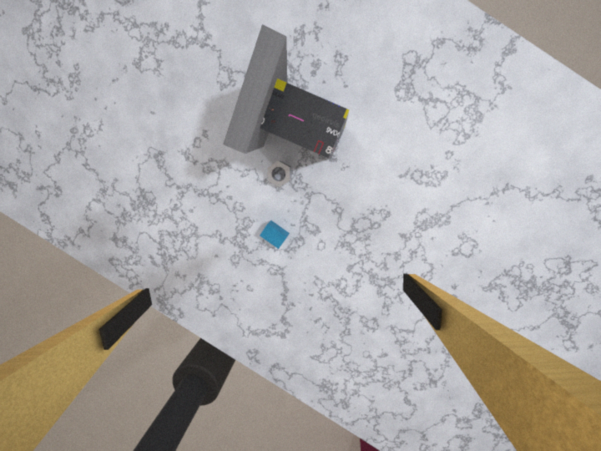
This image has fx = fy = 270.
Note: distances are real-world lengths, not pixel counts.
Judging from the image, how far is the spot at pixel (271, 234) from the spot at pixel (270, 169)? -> 0.094 m
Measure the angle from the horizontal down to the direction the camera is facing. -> 75°
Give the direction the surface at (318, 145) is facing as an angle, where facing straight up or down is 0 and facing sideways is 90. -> 0°
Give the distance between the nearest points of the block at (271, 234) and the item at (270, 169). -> 0.055 m
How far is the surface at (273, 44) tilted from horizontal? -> 11°
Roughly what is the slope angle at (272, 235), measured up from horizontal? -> 0°
